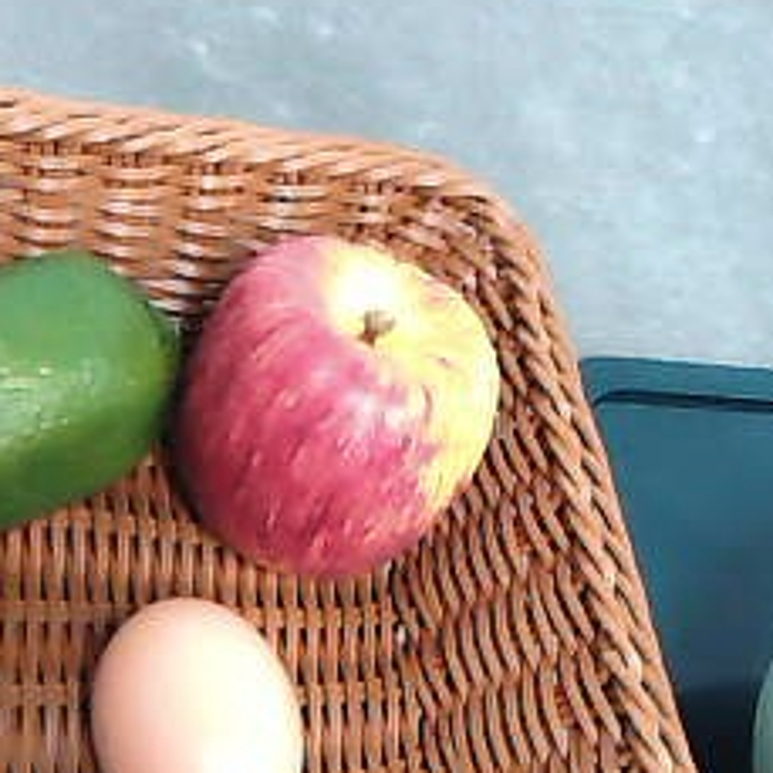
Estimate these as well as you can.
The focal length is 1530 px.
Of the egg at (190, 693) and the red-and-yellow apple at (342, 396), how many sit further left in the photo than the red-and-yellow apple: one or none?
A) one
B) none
A) one
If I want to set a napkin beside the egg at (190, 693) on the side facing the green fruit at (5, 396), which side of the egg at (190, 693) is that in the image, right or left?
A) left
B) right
A) left
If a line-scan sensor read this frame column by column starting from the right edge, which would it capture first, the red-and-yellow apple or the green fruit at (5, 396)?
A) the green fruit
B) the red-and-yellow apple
B) the red-and-yellow apple
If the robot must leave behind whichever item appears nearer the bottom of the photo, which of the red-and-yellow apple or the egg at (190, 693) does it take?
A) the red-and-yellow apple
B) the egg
A) the red-and-yellow apple
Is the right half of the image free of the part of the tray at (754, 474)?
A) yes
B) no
B) no
